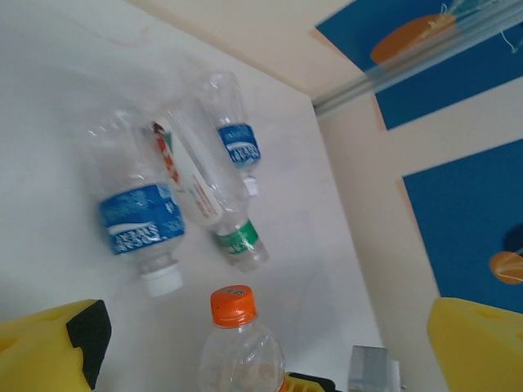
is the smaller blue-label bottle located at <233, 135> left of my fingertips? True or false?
true

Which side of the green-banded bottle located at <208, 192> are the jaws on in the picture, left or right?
right

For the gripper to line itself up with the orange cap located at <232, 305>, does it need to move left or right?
left

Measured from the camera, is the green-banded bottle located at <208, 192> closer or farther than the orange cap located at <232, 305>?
farther

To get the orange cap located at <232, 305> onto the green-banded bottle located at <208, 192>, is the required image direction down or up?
up

